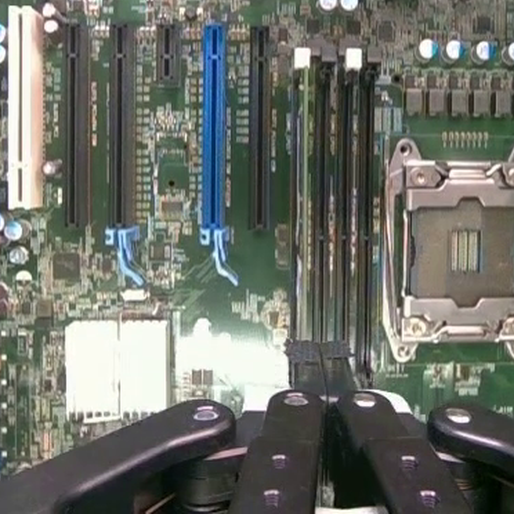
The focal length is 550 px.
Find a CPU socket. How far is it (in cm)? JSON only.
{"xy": [467, 275], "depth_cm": 25.2}
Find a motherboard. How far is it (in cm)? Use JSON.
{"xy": [366, 137], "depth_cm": 24.8}
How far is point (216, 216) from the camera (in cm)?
24.0
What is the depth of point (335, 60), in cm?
23.0
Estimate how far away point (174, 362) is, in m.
0.249
